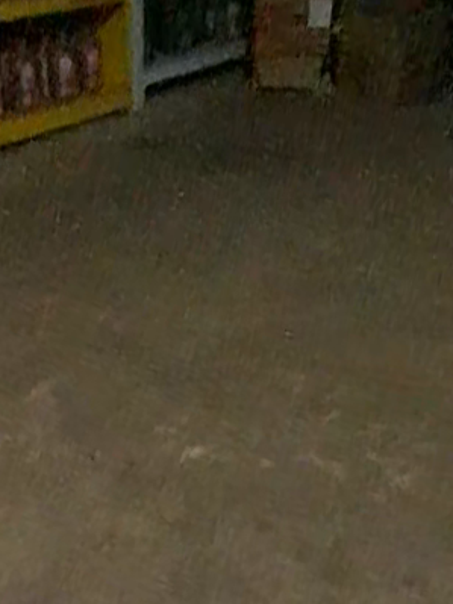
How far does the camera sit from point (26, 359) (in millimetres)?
1459

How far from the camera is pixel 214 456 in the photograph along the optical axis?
4.566 feet

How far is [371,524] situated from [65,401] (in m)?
0.519

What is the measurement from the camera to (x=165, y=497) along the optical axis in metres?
1.272

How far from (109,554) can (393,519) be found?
41.2 cm

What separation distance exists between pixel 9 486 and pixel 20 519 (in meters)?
0.086

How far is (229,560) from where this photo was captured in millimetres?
1166

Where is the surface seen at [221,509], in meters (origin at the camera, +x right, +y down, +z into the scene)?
(-0.007, 0.303, 1.270)

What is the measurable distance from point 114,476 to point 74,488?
64mm

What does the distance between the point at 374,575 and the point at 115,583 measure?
337 millimetres

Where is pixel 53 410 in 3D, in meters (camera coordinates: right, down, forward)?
(-0.279, 0.177, 1.397)

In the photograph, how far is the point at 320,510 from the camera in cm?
127.6

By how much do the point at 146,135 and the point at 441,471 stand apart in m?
1.059

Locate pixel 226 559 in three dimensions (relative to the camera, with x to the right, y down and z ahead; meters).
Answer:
(0.000, 0.347, 1.168)

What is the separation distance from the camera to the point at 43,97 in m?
2.371

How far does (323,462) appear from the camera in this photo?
1381 mm

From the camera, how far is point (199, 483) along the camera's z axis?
1.300 metres

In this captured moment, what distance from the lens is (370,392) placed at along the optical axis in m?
1.519
